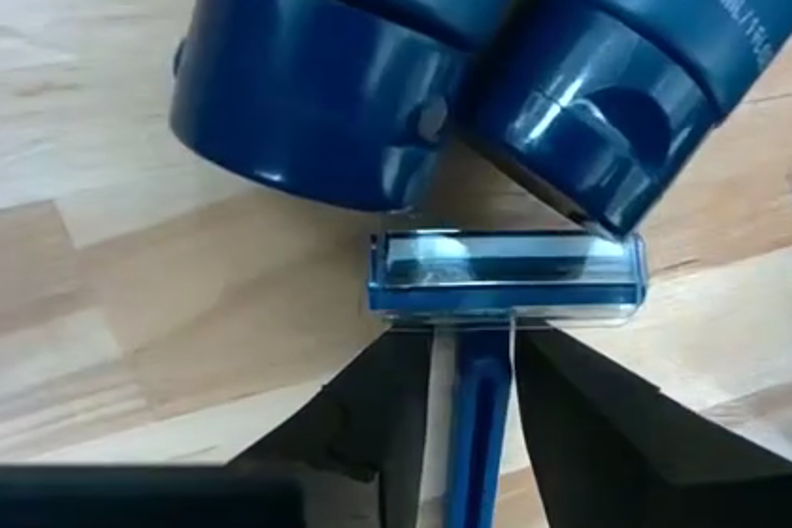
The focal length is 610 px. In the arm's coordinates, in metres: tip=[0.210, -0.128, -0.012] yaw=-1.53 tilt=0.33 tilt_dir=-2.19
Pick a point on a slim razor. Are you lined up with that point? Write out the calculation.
Slim razor: at (500, 293)
Spot straight below the gripper: (470, 339)
Gap right in the image ≈ -0.002 m
Gap up in the image ≈ 0.022 m
Image right, in the arm's axes = (cos(yaw), sin(yaw)) = (cos(-1.53), sin(-1.53)) = (0.041, -0.999)
Image up, in the arm's axes = (-sin(yaw), cos(yaw)) = (0.999, 0.041)
Move = gap right × image right + gap up × image up = -0.002 × (0.041, -0.999) + 0.022 × (0.999, 0.041) = (0.022, 0.003) m
Goal = tip + move = (0.210, -0.128) + (0.022, 0.003) = (0.232, -0.125) m
Length of the move = √(0.022² + 0.003²) = 0.022 m
Lined up (within 0.02 m)? 0.022 ≥ 0.02, so no
